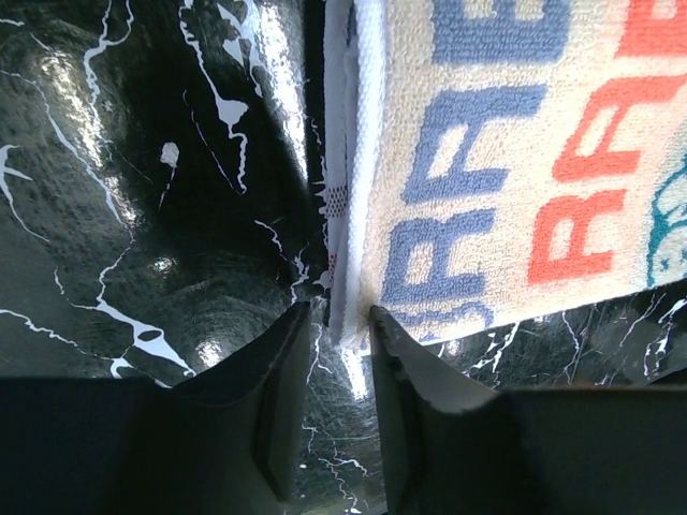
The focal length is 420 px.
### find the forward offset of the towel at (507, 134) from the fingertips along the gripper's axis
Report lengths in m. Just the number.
0.029

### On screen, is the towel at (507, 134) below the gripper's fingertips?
no

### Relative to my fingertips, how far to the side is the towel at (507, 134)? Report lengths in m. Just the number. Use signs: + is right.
0.051

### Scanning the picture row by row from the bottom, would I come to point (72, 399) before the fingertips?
yes

